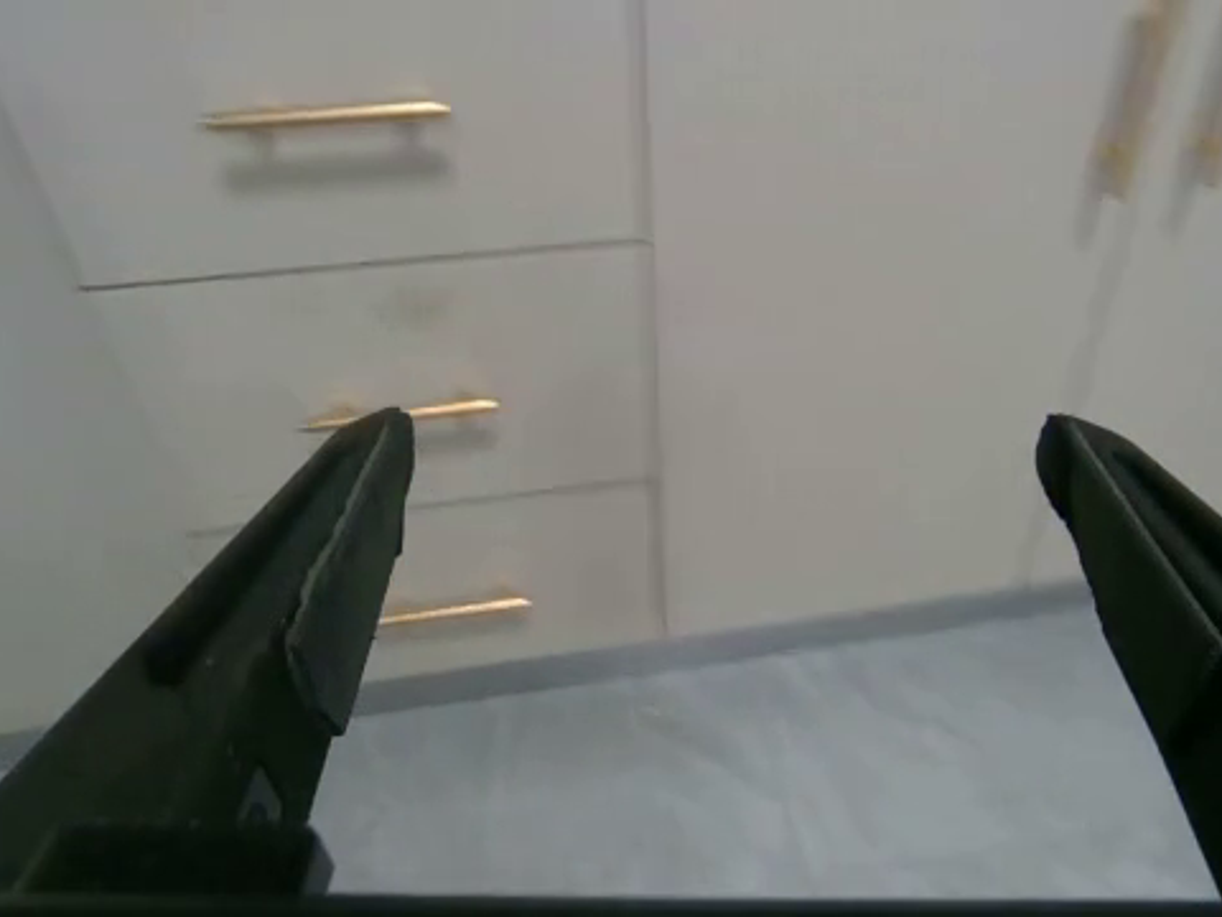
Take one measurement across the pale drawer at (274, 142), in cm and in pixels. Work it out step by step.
Actual span ≈ 39.3 cm
Edges: (21, 142), (635, 142)
Apparent span = 635 - 21 = 614 px
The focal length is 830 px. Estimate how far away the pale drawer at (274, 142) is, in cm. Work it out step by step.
Depth = focal length · actual span / apparent span = 830 · 39.3 / 614 = 53.1 cm
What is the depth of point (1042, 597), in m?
1.057
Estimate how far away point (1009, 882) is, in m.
0.803
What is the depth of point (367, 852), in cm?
82.7
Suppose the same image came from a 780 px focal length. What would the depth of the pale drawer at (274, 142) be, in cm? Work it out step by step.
Depth = focal length · actual span / apparent span = 780 · 39.3 / 614 = 49.9 cm
